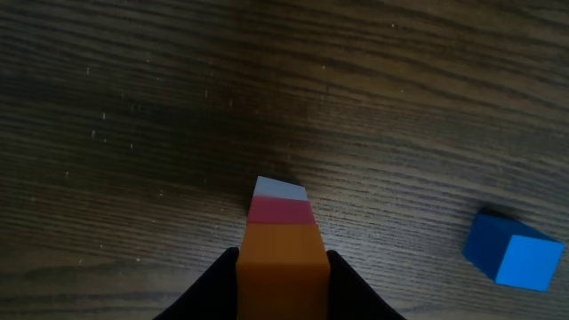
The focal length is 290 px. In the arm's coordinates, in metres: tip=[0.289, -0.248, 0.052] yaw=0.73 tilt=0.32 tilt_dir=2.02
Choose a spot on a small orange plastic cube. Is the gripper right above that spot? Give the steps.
Small orange plastic cube: at (280, 253)
Going straight down, the gripper lands at: (278, 267)
Error right in the picture: about 0.000 m
Error up in the picture: about 0.011 m
Picture right, in the arm's axes = (cos(yaw), sin(yaw)) = (cos(0.73), sin(0.73)) = (0.745, 0.667)
Picture up, in the arm's axes = (-sin(yaw), cos(yaw)) = (-0.667, 0.745)
Move = error right * picture right + error up * picture up = 0.000 * (0.745, 0.667) + 0.011 * (-0.667, 0.745) = (-0.007, 0.008) m
Goal = tip + move = (0.289, -0.248) + (-0.007, 0.008) = (0.282, -0.240) m
Distance to move = sqrt((-0.007)^2 + 0.008^2) = 0.011 m
Lined up (within 0.02 m)? 0.011 < 0.02, so yes
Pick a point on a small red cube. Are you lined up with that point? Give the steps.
Small red cube: at (280, 211)
Going straight down, the gripper lands at: (278, 267)
Error right in the picture: about 0.001 m
Error up in the picture: about 0.012 m
Picture right, in the arm's axes = (cos(yaw), sin(yaw)) = (cos(0.73), sin(0.73)) = (0.745, 0.667)
Picture up, in the arm's axes = (-sin(yaw), cos(yaw)) = (-0.667, 0.745)
Move = error right * picture right + error up * picture up = 0.001 * (0.745, 0.667) + 0.012 * (-0.667, 0.745) = (-0.007, 0.010) m
Goal = tip + move = (0.289, -0.248) + (-0.007, 0.010) = (0.282, -0.238) m
Distance to move = sqrt((-0.007)^2 + 0.010^2) = 0.012 m
Lined up (within 0.02 m)? 0.012 < 0.02, so yes
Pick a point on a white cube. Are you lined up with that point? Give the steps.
White cube: at (280, 188)
Going straight down, the gripper lands at: (278, 267)
Error right in the picture: about 0.001 m
Error up in the picture: about 0.014 m
Picture right, in the arm's axes = (cos(yaw), sin(yaw)) = (cos(0.73), sin(0.73)) = (0.745, 0.667)
Picture up, in the arm's axes = (-sin(yaw), cos(yaw)) = (-0.667, 0.745)
Move = error right * picture right + error up * picture up = 0.001 * (0.745, 0.667) + 0.014 * (-0.667, 0.745) = (-0.009, 0.011) m
Goal = tip + move = (0.289, -0.248) + (-0.009, 0.011) = (0.280, -0.237) m
Distance to move = sqrt((-0.009)^2 + 0.011^2) = 0.014 m
Lined up (within 0.02 m)? 0.014 < 0.02, so yes
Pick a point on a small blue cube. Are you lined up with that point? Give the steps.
Small blue cube: at (510, 253)
Going straight down, the gripper lands at: (278, 267)
Error right in the picture: about 0.111 m
Error up in the picture: about -0.014 m, after correcting for the viewing angle (in raw pixels, the point is above the landing spot)
Picture right, in the arm's axes = (cos(yaw), sin(yaw)) = (cos(0.73), sin(0.73)) = (0.745, 0.667)
Picture up, in the arm's axes = (-sin(yaw), cos(yaw)) = (-0.667, 0.745)
Move = error right * picture right + error up * picture up = 0.111 * (0.745, 0.667) + (-0.014) * (-0.667, 0.745) = (0.092, 0.064) m
Goal = tip + move = (0.289, -0.248) + (0.092, 0.064) = (0.381, -0.184) m
Distance to move = sqrt(0.092^2 + 0.064^2) = 0.112 m
Lined up (within 0.02 m)? 0.112 >= 0.02, so no
